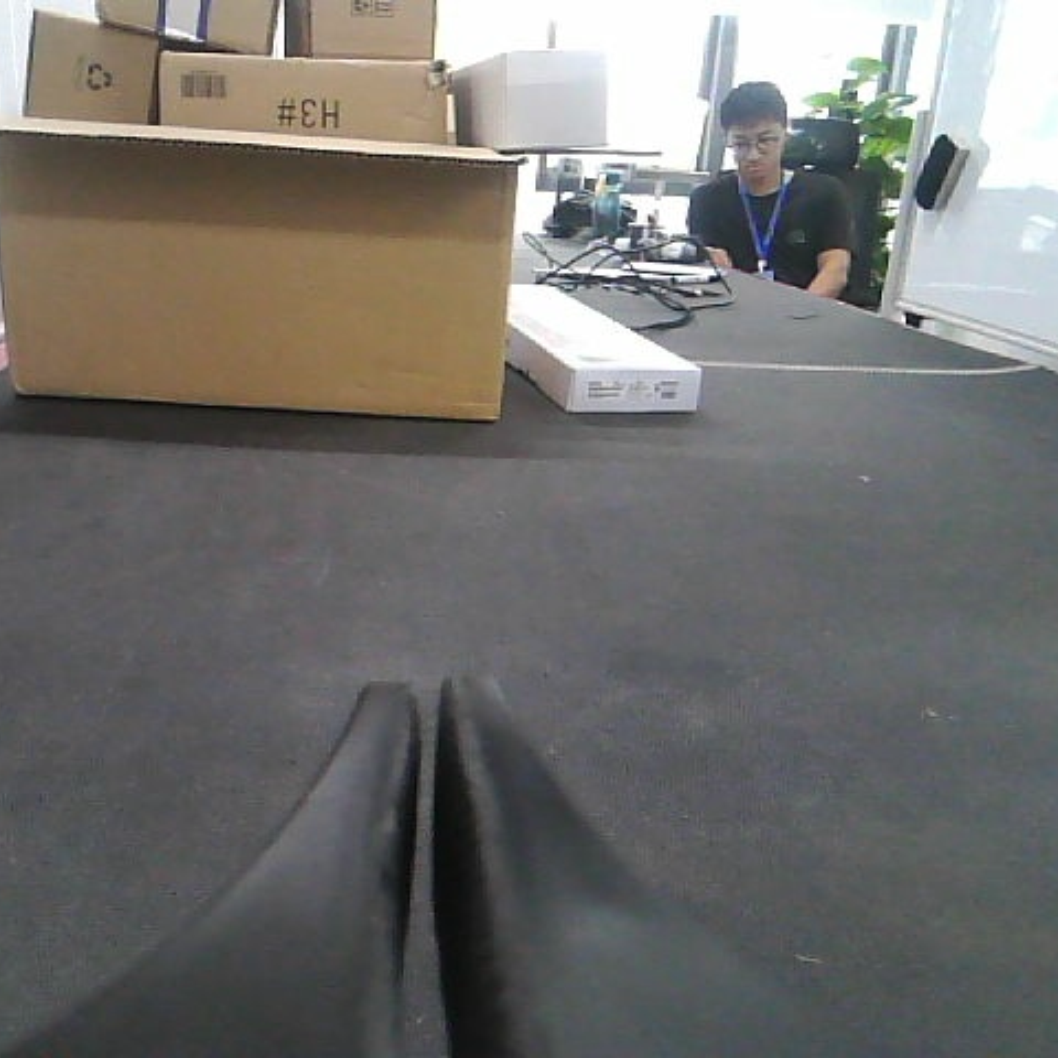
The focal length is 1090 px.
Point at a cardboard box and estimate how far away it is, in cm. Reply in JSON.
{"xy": [190, 265], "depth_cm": 96.6}
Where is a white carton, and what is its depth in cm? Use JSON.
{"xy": [583, 358], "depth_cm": 111.4}
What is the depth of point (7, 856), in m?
0.394
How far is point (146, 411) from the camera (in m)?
1.002
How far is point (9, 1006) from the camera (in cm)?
32.9
